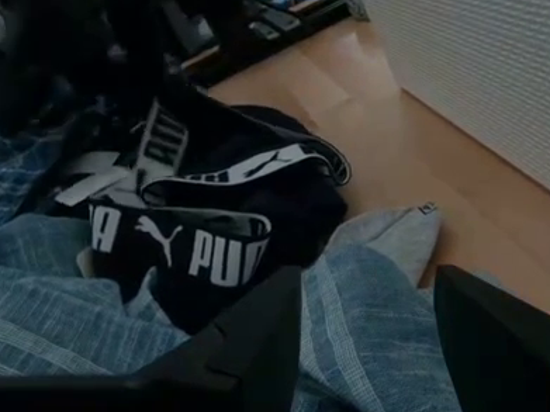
The actual distance between the surface at (484,387) and the surface at (87,332) is close to 160 mm.
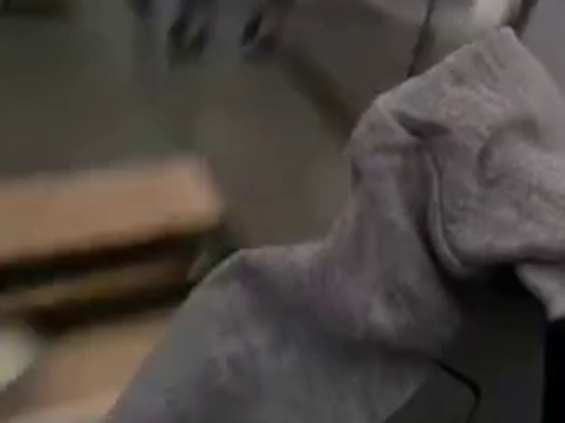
The actual distance between the surface at (340,338) and the surface at (133,300) is close to 544 mm.
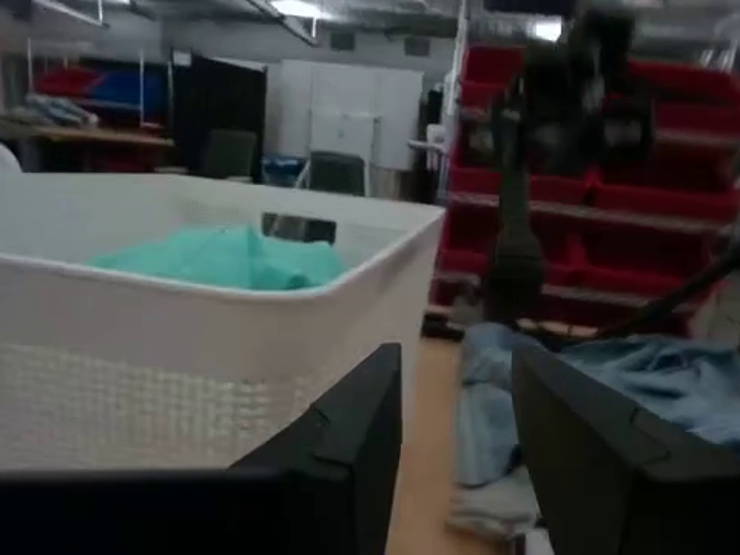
The actual distance between the surface at (549,202) and the surface at (685,238) is close to 595 mm.
